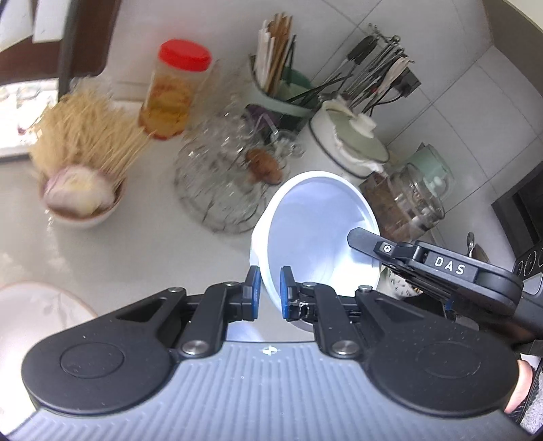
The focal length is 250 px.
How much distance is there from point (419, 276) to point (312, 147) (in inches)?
13.79

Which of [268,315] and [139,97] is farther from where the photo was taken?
[139,97]

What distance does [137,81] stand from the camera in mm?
396

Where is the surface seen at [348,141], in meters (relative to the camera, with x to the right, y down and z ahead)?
(0.137, -0.128, 0.428)

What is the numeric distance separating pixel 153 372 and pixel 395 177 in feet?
1.76

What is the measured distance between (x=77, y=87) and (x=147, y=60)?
172 mm

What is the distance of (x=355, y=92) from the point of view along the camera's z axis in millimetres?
538

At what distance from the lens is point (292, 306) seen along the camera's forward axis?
10.6cm

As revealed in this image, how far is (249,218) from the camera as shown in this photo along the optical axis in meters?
0.43

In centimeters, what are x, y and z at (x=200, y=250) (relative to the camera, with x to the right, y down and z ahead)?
(-10.3, 5.3, 36.0)

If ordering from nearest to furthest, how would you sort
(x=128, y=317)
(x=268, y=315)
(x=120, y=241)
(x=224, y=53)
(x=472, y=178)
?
(x=128, y=317)
(x=120, y=241)
(x=268, y=315)
(x=224, y=53)
(x=472, y=178)

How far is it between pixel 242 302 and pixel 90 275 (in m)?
0.26

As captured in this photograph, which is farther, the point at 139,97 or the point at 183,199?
the point at 139,97

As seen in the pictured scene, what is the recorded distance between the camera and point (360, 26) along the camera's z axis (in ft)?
1.49

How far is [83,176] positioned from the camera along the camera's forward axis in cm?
20.7

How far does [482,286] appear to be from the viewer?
0.352ft

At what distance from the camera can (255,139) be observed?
36.5 cm

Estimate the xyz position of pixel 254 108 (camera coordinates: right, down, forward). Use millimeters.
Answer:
(-29, -173, 396)

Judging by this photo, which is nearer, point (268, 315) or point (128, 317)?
point (128, 317)

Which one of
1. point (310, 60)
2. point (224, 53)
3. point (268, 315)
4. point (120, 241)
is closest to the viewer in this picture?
point (120, 241)

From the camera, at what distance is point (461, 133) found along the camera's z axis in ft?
2.58

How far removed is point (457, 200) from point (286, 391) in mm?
1096

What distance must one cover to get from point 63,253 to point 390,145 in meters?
1.20
